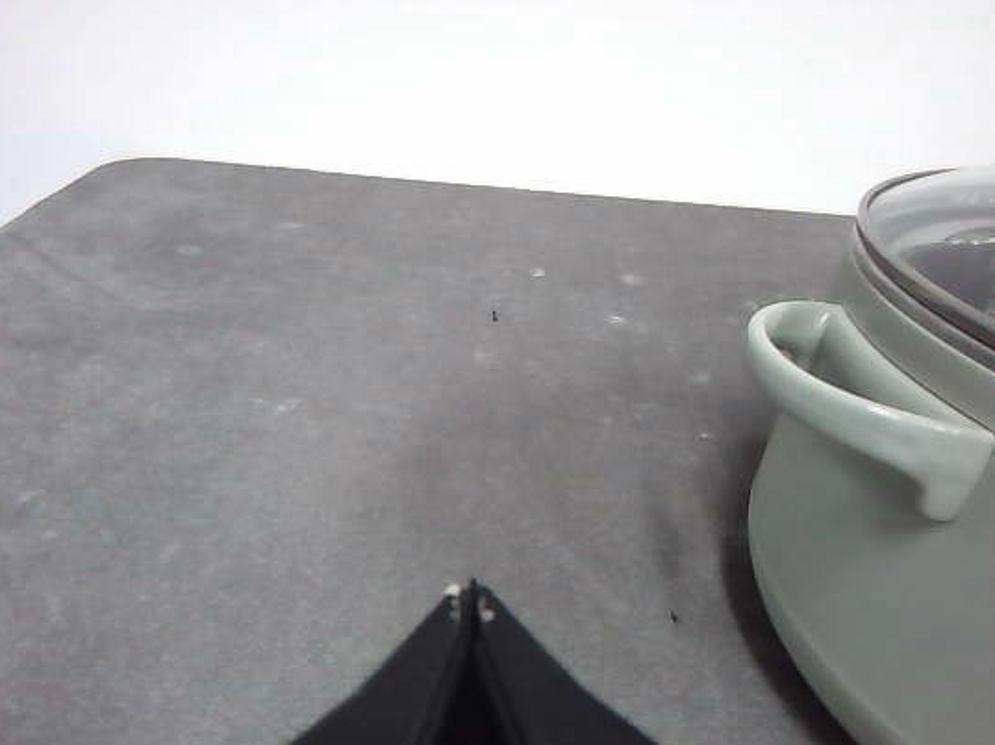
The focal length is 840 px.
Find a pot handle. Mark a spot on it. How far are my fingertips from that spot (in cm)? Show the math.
Where the fingertips would meet: pixel (469, 615), depth ≈ 13.3 cm
Pot handle: pixel (914, 434), depth ≈ 19.2 cm
Forward = object depth - fingertip depth = 19.2 - 13.3 = 5.9 cm
Right of the fingertips ≈ 10.1 cm
Down from the fingertips ≈ -2.9 cm
Straight-line distance = √(forward² + right² + down²) = √(5.9² + 10.1² + (-2.9)²) = 12.1 cm
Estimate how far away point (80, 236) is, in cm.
58.3
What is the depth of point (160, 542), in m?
0.324
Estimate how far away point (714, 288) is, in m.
0.576
